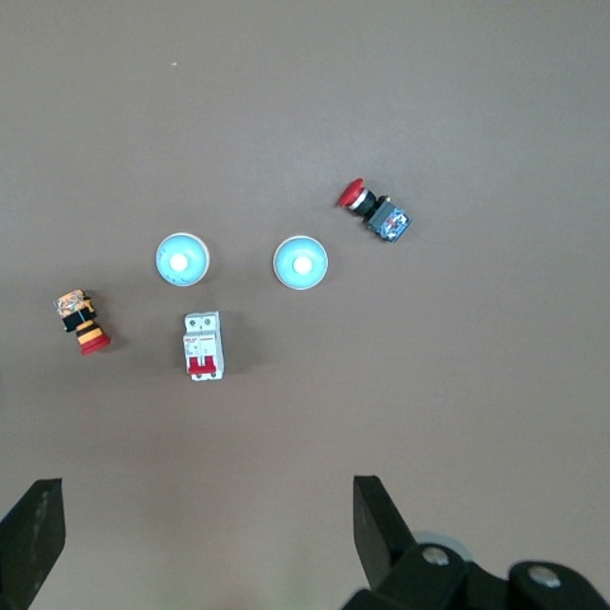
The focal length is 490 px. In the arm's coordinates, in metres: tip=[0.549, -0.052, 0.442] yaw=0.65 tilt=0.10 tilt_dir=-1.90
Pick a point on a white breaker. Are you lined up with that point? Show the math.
White breaker: at (202, 339)
Spot straight below the gripper: (256, 294)
Offset right in the picture ≈ -0.059 m
Offset up in the picture ≈ -0.043 m
Picture right, in the arm's axes = (cos(yaw), sin(yaw)) = (cos(0.65), sin(0.65)) = (0.796, 0.605)
Picture up, in the arm's axes = (-sin(yaw), cos(yaw)) = (-0.605, 0.796)
Move = offset right × picture right + offset up × picture up = -0.059 × (0.796, 0.605) + (-0.043) × (-0.605, 0.796) = (-0.021, -0.070) m
New position = tip + move = (0.549, -0.052) + (-0.021, -0.070) = (0.528, -0.122) m
Distance to move = √((-0.021)² + (-0.070)²) = 0.073 m
Lined up (within 0.02 m)? 0.073 ≥ 0.02, so no
